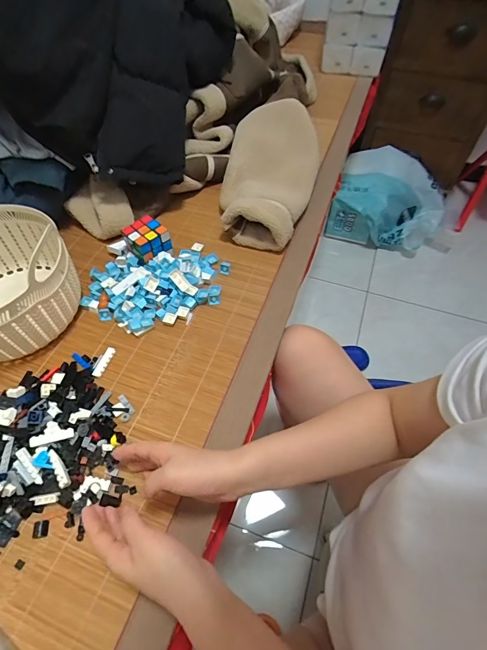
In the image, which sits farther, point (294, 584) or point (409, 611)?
point (294, 584)

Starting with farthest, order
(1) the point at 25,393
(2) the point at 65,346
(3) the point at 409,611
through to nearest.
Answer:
(2) the point at 65,346 → (1) the point at 25,393 → (3) the point at 409,611

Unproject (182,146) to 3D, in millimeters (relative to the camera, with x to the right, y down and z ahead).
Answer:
(-125, -366, 714)

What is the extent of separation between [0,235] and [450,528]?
0.700 metres

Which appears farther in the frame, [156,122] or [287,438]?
[156,122]

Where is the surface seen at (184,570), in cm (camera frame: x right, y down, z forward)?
(-5.2, 21.5, 30.4)

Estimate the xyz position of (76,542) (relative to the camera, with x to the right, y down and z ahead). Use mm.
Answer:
(-186, 242, 388)

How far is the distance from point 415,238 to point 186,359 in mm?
1128

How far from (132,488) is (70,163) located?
547mm

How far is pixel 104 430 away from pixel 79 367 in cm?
11.0

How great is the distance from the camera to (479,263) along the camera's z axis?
1.309 meters

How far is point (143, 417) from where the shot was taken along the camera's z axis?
1.544ft

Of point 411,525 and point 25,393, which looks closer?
point 411,525

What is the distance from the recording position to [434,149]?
4.214 feet

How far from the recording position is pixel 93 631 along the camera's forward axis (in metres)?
0.346

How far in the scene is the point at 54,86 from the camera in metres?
0.528

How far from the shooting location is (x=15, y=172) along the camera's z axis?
585 millimetres

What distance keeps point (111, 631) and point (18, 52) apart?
0.716 meters

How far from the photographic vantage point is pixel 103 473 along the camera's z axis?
1.405 feet

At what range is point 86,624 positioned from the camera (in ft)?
1.143

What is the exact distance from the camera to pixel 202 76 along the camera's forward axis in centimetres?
73.6

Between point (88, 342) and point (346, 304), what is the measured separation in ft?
2.864

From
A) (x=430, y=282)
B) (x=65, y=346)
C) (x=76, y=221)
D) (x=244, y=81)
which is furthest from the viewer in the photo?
(x=430, y=282)
